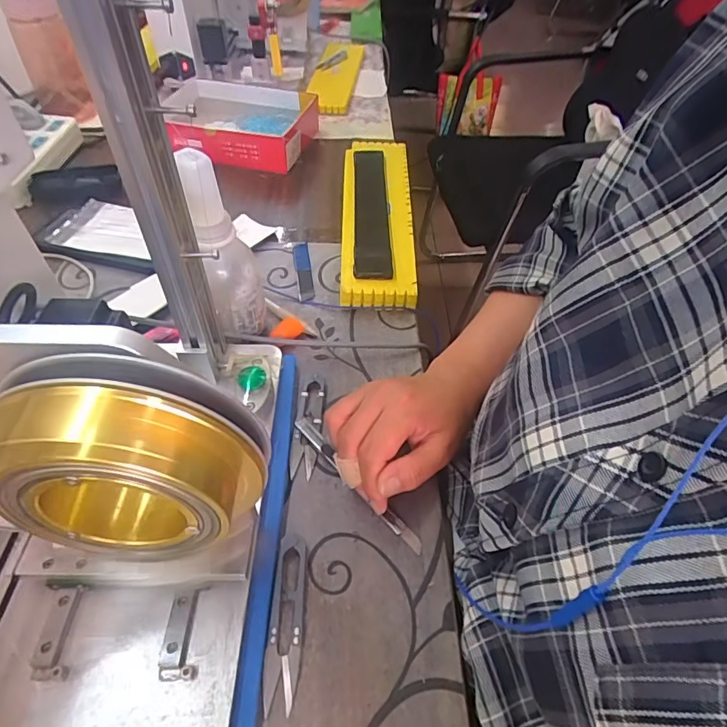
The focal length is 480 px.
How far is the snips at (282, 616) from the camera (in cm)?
31.5
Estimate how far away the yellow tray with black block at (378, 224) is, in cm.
61.5
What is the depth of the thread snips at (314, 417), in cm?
42.0
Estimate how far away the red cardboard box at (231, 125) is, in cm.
75.9
